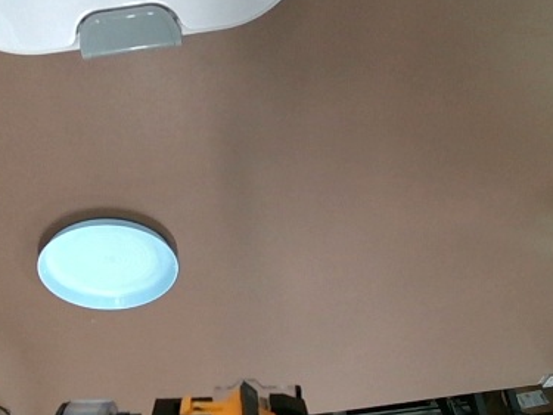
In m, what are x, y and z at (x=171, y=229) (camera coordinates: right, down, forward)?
(-0.138, 0.029, 0.740)

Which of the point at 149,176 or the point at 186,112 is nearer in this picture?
the point at 186,112

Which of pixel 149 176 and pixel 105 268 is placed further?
pixel 105 268

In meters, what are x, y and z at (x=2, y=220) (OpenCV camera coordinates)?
(-0.340, 0.016, 0.678)

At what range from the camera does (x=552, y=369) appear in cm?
128.7

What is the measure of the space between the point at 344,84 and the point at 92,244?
0.378 m

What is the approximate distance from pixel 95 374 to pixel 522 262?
2.464ft

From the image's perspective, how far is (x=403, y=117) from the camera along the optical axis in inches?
26.16

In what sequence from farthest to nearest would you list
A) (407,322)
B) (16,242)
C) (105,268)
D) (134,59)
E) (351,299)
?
(407,322), (351,299), (105,268), (16,242), (134,59)

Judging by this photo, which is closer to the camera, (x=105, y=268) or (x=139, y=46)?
(x=139, y=46)

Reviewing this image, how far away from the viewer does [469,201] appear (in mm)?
796

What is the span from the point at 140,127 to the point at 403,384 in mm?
883

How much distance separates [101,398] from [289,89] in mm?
773

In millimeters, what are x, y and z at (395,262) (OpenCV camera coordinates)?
(178, 83, 878)

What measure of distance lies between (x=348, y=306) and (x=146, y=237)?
385 mm

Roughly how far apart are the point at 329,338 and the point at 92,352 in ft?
1.375

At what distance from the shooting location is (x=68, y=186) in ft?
2.149

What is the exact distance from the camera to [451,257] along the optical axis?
2.924ft

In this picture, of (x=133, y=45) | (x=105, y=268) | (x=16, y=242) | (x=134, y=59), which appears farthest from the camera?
(x=105, y=268)

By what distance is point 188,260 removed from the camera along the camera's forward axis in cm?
79.5

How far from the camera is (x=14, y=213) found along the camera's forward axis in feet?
2.200

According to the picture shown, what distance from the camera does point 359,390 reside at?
4.016 feet

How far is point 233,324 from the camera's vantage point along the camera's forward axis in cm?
94.1
